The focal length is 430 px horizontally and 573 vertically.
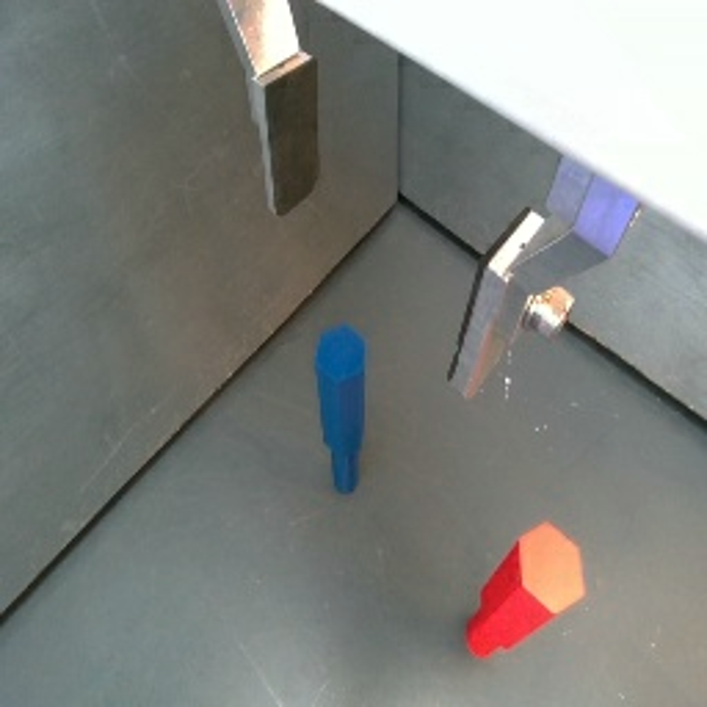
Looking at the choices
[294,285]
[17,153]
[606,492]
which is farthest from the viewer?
[294,285]

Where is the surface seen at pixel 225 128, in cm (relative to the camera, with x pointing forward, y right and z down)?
(28.3, -7.9, -11.2)

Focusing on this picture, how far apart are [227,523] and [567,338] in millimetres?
249

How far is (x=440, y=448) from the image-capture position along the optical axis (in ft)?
0.893

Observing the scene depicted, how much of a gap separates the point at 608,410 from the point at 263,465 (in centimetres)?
22.6

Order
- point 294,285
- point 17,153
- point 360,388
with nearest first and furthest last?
1. point 360,388
2. point 17,153
3. point 294,285

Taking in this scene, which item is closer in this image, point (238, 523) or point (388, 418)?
point (238, 523)

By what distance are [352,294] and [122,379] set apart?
0.163 metres

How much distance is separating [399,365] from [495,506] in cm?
9.3

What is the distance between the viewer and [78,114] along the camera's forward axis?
0.778 ft

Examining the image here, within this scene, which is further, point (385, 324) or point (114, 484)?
point (385, 324)

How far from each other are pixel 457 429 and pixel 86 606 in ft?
0.746

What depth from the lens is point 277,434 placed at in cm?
27.8

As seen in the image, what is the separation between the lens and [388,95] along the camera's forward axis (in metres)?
0.351

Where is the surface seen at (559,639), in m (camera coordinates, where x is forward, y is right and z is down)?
(0.223, 0.112, 0.111)

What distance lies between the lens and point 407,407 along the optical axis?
286 mm

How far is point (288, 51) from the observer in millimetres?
115

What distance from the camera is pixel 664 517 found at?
0.250 metres

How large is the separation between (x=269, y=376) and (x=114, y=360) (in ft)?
0.313

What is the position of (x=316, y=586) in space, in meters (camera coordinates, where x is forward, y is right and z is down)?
(0.237, -0.016, 0.095)

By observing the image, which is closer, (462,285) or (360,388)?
(360,388)

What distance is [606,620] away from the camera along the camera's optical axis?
0.744 ft

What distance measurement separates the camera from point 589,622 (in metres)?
0.226
